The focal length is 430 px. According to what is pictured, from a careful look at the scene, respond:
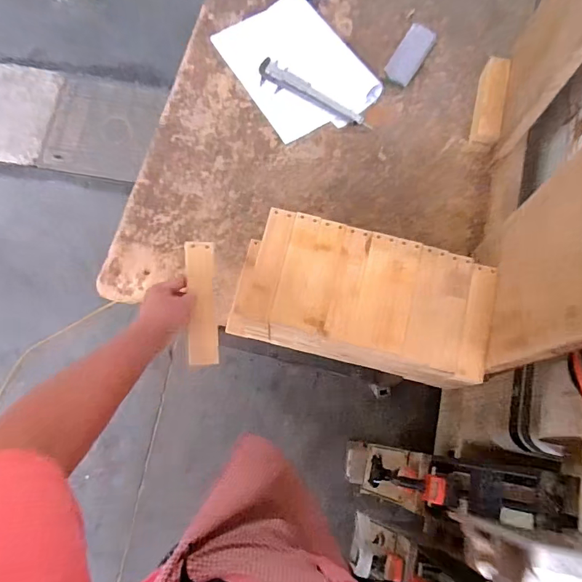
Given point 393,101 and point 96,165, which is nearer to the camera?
point 393,101

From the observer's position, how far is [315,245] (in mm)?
681

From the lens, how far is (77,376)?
0.40 metres

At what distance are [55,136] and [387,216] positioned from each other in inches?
61.62

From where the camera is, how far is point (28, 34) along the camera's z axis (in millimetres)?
2089

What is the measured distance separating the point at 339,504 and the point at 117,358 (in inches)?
40.70

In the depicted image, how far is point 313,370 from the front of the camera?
1.33 m

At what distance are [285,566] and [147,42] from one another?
230.6cm

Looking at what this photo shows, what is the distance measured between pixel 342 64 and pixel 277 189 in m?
0.31

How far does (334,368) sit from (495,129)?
0.76 m

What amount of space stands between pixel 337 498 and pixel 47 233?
145.8 centimetres

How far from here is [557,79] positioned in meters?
0.66

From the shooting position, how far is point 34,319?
1707mm

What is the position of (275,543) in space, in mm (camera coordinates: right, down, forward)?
(-20, 325, 526)

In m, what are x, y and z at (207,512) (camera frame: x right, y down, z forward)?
(-0.105, 0.280, 0.522)

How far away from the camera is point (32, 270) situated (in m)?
1.72

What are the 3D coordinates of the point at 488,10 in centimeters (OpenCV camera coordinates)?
(43.7, -61.3, 100.6)

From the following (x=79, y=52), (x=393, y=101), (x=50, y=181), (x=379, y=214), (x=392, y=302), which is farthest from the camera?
(x=79, y=52)

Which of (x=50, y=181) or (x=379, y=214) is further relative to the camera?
(x=50, y=181)

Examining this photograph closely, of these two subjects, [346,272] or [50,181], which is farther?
[50,181]

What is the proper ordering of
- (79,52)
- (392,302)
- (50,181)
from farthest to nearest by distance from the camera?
(79,52), (50,181), (392,302)

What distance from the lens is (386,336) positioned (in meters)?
0.65

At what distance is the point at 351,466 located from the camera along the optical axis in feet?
4.19
